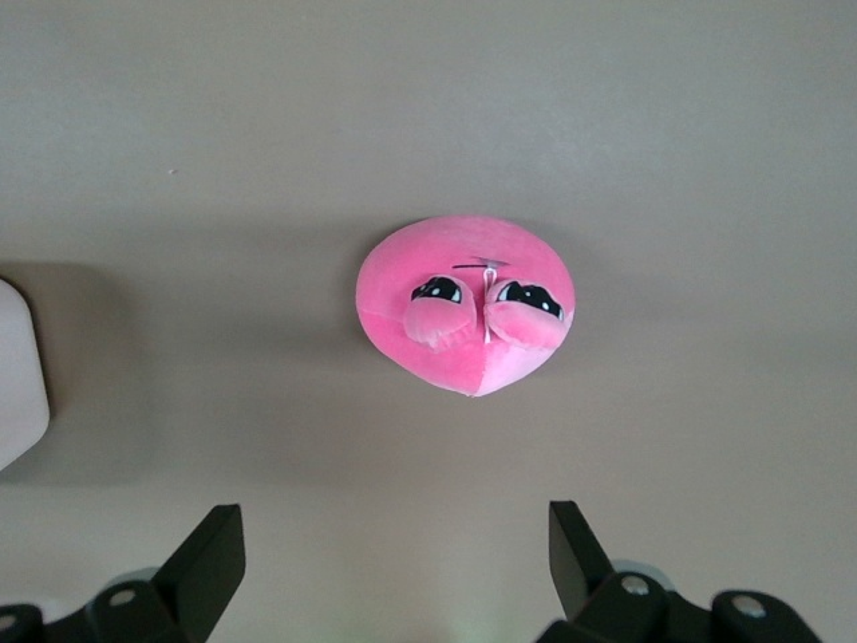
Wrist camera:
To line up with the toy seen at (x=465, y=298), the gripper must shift right.
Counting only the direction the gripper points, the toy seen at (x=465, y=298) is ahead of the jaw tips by 193 millimetres.
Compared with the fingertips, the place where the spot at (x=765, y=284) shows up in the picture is higher.
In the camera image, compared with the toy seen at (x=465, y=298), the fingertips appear lower.
